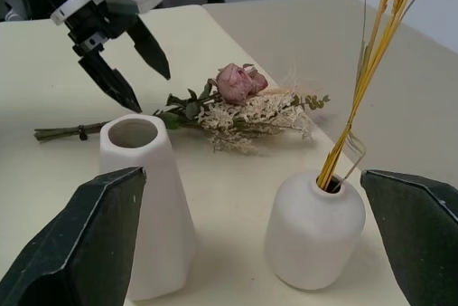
### What does the short round white ceramic vase located at (316, 224) measure across (mm)? Just the number.
68

### Please report the distance between the lens and the short round white ceramic vase located at (316, 224). Measure in mm. Just the number.
256

### Work out how far the pink rose located at (234, 81) is from the camera's viewpoint. Measure in mm. Just the number.
394

